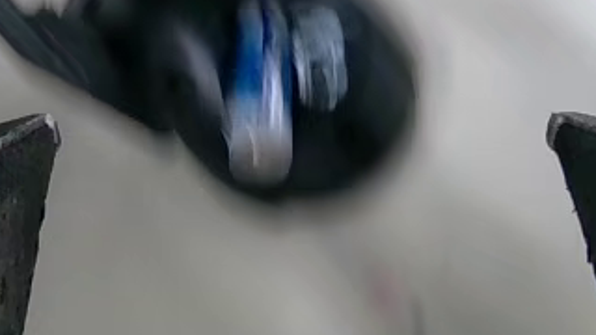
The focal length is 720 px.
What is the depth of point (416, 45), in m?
0.194
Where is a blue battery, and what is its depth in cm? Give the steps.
Position in the image: (256, 97)
Endpoints: (258, 0), (258, 185)
Size in pixels = 185 - 0 = 185 px
True size: about 4.5 cm
Depth = focal length * true size / size in pixels = 720 * 4.5 / 185 = 17.5 cm
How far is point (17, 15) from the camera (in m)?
0.173
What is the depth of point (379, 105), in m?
0.171
